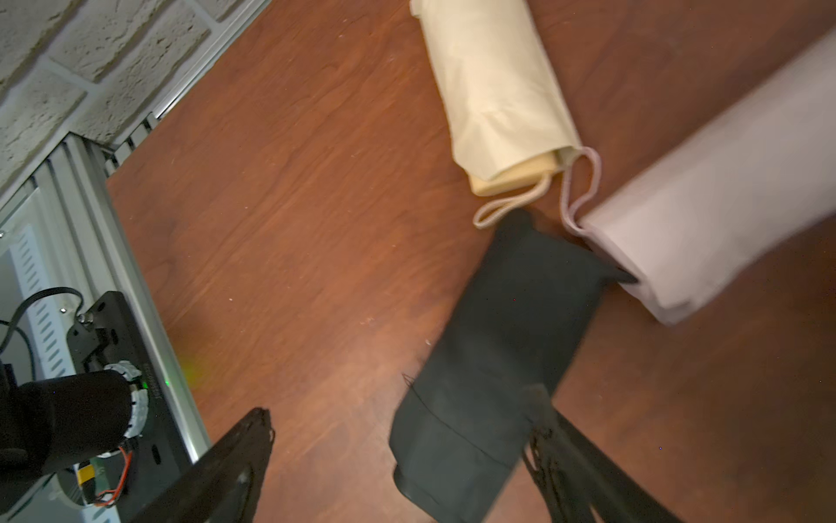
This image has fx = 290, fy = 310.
In the image from the wrist camera, what shift lines the gripper up on the pink umbrella at 723,191? Round it. -> right: 6 inches, then up: 2 inches
What planar nudge makes the fingers point straight at the beige umbrella at 493,91? Round it. -> right: 2 inches, then up: 4 inches
Determine whether the black umbrella at 511,326 is within 6.9 inches of the end-effector fingertips. Reply YES or NO. -> YES
